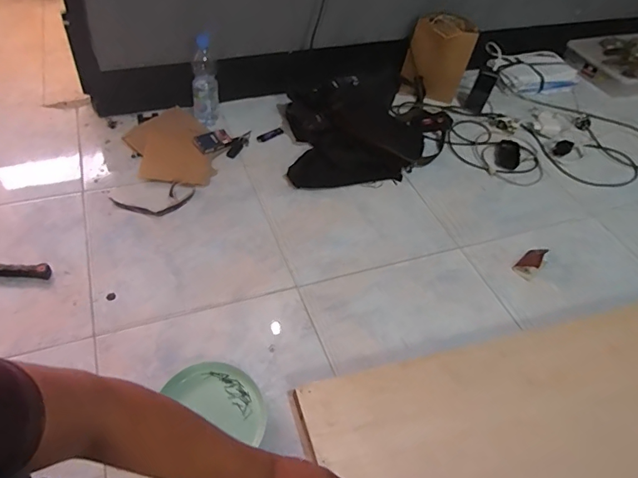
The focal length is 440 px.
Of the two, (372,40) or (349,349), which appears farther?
(372,40)

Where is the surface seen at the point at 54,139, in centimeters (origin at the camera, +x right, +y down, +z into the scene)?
(-70.5, -26.6, 111.1)

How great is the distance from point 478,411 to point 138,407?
0.53m

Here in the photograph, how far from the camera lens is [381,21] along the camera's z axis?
1310 millimetres

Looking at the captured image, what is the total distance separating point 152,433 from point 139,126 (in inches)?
35.93

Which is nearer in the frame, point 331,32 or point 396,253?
point 396,253

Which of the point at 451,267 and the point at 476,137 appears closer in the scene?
the point at 451,267

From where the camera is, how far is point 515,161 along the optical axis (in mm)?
1262

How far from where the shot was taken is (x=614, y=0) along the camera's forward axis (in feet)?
5.34

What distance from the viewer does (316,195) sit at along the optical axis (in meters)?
1.09

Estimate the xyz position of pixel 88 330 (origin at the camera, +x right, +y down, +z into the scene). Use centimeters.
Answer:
(-42.6, 17.0, 77.5)

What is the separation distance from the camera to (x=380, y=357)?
0.81 metres

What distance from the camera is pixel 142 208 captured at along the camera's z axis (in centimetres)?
97.9

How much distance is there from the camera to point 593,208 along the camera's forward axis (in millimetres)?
1186

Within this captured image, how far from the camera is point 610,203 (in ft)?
3.99

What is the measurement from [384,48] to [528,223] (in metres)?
0.71

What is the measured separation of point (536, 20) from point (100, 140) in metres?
1.41

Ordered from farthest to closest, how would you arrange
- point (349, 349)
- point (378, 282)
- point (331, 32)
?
point (331, 32) > point (378, 282) > point (349, 349)

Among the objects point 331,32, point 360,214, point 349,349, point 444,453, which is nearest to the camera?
point 444,453

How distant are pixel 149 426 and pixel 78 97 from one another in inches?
44.69

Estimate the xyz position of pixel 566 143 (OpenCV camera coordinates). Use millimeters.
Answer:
(696, -270, 1317)

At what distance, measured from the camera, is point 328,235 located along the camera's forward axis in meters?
1.00

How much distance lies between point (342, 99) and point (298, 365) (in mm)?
763
